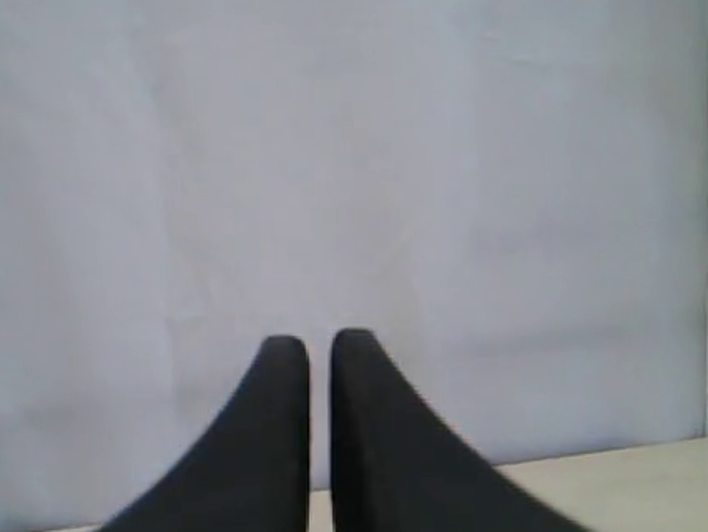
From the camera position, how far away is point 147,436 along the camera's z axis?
2.461ft

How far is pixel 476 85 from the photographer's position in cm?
69.8

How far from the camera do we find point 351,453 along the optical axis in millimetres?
91

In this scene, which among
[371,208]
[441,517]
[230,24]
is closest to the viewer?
[441,517]

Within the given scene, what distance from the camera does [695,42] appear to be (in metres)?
0.701

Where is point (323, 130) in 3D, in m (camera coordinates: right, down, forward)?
(-0.026, -0.116, 0.696)

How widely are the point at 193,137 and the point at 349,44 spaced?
0.508 feet

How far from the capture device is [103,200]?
0.695 meters

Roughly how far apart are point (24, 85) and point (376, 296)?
35.4cm

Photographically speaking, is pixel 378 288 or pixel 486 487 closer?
pixel 486 487

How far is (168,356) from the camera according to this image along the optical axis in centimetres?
73.4

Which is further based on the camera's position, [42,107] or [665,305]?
[665,305]

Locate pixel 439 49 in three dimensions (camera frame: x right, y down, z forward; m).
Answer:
(0.072, -0.183, 0.688)

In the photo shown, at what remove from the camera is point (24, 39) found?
0.657 metres

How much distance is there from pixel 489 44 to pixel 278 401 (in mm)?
641

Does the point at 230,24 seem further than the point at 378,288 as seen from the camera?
No

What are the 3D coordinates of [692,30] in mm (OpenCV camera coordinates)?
(280, -196, 698)

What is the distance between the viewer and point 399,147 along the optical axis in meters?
0.705

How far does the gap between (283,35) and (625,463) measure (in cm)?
47.3

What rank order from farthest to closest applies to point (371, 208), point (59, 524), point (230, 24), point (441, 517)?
1. point (59, 524)
2. point (371, 208)
3. point (230, 24)
4. point (441, 517)

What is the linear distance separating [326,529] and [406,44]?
41.1cm

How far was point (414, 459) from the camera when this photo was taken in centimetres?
8.2

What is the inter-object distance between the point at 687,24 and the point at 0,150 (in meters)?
0.587
